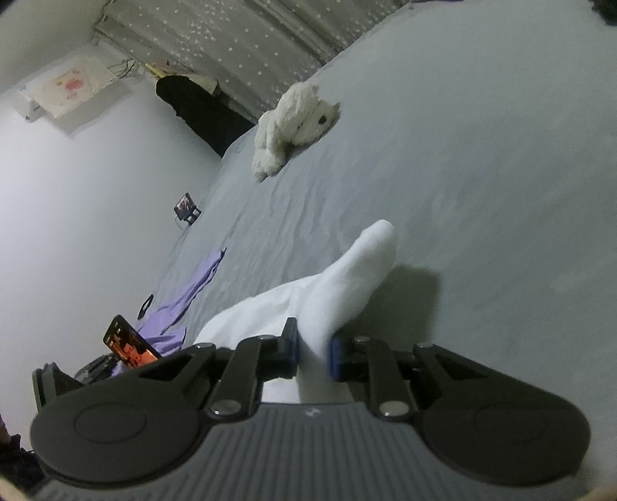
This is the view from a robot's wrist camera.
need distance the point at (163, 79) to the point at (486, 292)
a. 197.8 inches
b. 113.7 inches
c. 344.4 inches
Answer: b.
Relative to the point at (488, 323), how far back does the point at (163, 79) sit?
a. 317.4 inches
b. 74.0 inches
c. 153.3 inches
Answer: b.
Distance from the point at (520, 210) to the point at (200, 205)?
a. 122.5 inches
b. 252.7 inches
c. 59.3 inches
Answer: c.
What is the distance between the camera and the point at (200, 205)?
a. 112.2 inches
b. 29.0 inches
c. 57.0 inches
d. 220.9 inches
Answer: c.
